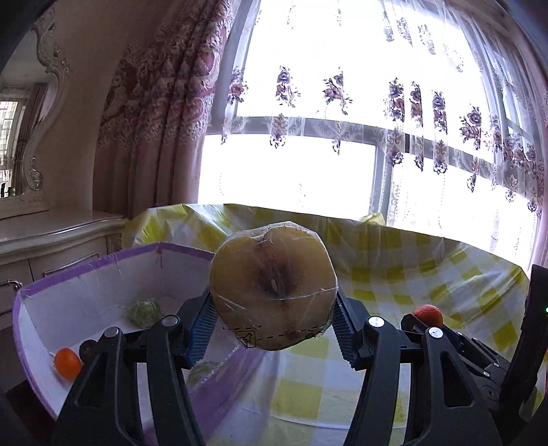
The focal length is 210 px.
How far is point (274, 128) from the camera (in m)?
0.686
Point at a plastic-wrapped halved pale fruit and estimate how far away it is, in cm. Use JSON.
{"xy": [273, 279], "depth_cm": 9.7}
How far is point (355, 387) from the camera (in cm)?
21.3
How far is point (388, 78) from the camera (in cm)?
55.5
